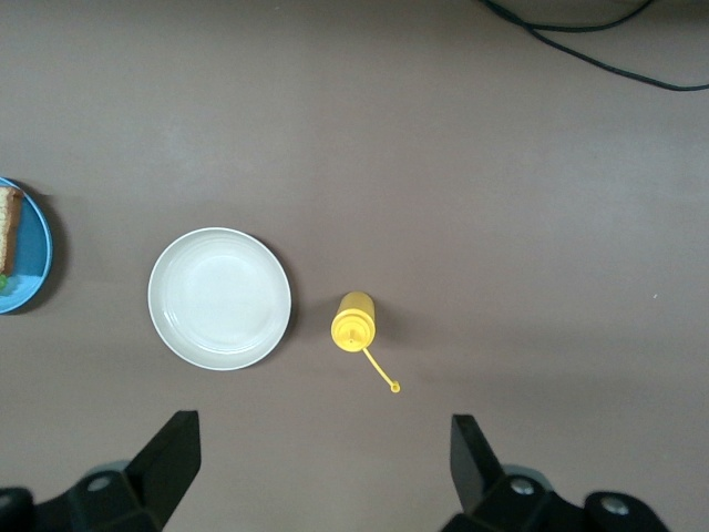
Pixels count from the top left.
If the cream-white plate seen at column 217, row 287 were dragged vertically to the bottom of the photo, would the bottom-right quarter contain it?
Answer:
no
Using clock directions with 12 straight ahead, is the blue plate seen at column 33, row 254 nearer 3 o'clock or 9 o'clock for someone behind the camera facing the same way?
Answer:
9 o'clock
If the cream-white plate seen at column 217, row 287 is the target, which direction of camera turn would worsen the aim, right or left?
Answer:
right
